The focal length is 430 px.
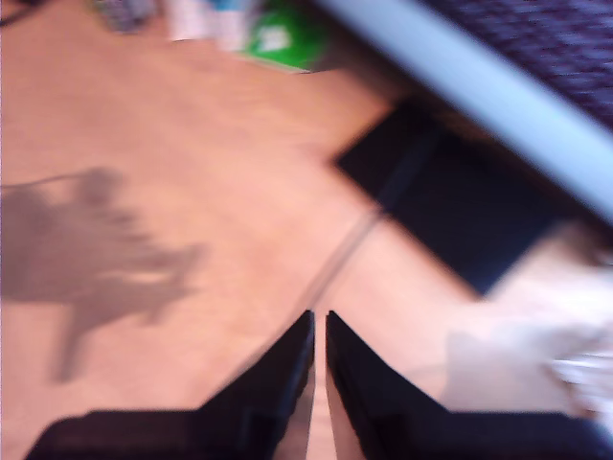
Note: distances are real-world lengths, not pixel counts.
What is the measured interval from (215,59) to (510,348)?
0.40 metres

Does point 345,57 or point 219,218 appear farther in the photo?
point 345,57

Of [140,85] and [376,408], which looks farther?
[140,85]

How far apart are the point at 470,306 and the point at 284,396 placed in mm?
302

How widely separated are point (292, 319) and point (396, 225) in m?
0.12

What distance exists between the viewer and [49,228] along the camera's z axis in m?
0.40

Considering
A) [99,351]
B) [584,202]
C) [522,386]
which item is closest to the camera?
[584,202]

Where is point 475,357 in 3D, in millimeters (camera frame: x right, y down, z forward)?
(126, 99, 337)

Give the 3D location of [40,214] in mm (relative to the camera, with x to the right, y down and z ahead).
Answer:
(-250, -15, 404)

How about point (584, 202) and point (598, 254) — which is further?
point (598, 254)

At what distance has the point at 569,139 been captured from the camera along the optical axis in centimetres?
23.4

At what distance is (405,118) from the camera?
415 millimetres

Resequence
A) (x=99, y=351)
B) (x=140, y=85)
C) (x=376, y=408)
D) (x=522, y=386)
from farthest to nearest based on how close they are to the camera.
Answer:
(x=140, y=85) → (x=99, y=351) → (x=522, y=386) → (x=376, y=408)

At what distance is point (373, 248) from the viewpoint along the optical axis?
0.38 m

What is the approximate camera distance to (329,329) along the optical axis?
4.67 inches

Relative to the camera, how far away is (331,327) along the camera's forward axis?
11.9 cm

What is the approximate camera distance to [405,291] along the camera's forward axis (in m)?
0.36

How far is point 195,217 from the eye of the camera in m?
0.40

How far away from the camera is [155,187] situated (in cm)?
40.9

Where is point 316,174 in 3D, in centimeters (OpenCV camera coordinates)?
(0.4, -5.1, 40.6)

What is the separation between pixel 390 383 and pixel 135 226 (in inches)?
13.97

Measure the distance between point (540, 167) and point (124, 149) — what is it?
36.2 cm

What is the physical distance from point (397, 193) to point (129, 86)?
299 millimetres
